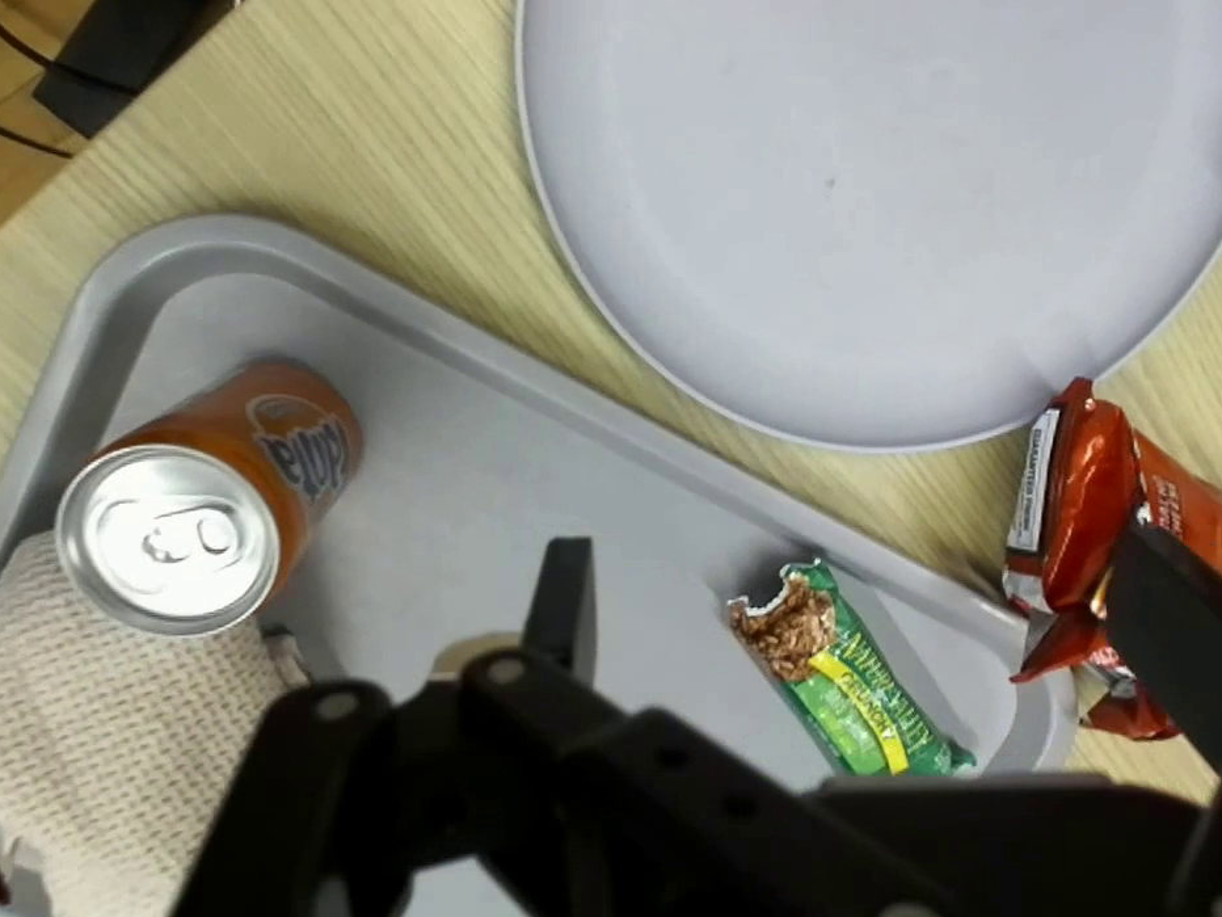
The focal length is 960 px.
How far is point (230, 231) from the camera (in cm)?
31.0
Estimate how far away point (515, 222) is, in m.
0.335
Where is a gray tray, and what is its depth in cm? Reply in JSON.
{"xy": [510, 463], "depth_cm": 35.7}
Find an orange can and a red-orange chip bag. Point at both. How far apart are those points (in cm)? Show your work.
Orange can: pixel (196, 503), depth ≈ 24.5 cm
Red-orange chip bag: pixel (1104, 476), depth ≈ 33.2 cm
Difference in the image plane ≈ 27.2 cm
Depth difference = 33.2 − 24.5 = 8.7 cm
Total distance = √(difference in the image plane² + depth difference²) = √(27.2² + 8.7²) = 28.6 cm
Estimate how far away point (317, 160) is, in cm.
32.2
